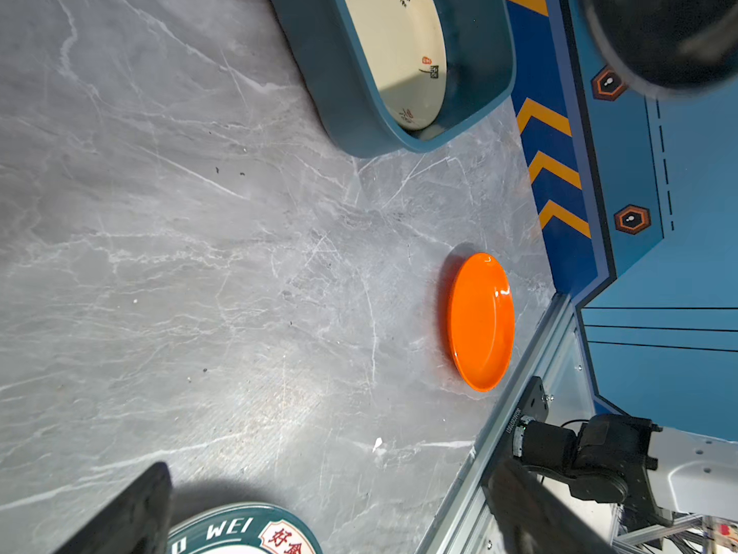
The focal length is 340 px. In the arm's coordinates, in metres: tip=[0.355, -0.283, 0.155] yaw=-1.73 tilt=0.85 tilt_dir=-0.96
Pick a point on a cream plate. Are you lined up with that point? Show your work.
Cream plate: pixel (394, 9)
Going straight down, the gripper lands at: (178, 394)
Error right in the picture ≈ 0.177 m
Error up in the picture ≈ 0.311 m
Picture right, in the arm's axes = (cos(yaw), sin(yaw)) = (cos(-1.73), sin(-1.73)) = (-0.159, -0.987)
Picture up, in the arm's axes = (-sin(yaw), cos(yaw)) = (0.987, -0.159)
Move = error right × picture right + error up × picture up = 0.177 × (-0.159, -0.987) + 0.311 × (0.987, -0.159) = (0.279, -0.224) m
New position = tip + move = (0.355, -0.283) + (0.279, -0.224) = (0.634, -0.507) m
Length of the move = √(0.279² + (-0.224)²) = 0.358 m
Lined up (within 0.02 m)? 0.358 ≥ 0.02, so no
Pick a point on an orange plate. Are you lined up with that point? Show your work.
Orange plate: pixel (482, 306)
Going straight down, the gripper lands at: (178, 394)
Error right in the picture ≈ 0.352 m
Error up in the picture ≈ 0.052 m
Picture right, in the arm's axes = (cos(yaw), sin(yaw)) = (cos(-1.73), sin(-1.73)) = (-0.159, -0.987)
Picture up, in the arm's axes = (-sin(yaw), cos(yaw)) = (0.987, -0.159)
Move = error right × picture right + error up × picture up = 0.352 × (-0.159, -0.987) + 0.052 × (0.987, -0.159) = (-0.005, -0.356) m
New position = tip + move = (0.355, -0.283) + (-0.005, -0.356) = (0.350, -0.639) m
Length of the move = √((-0.005)² + (-0.356)²) = 0.356 m
Lined up (within 0.02 m)? 0.356 ≥ 0.02, so no
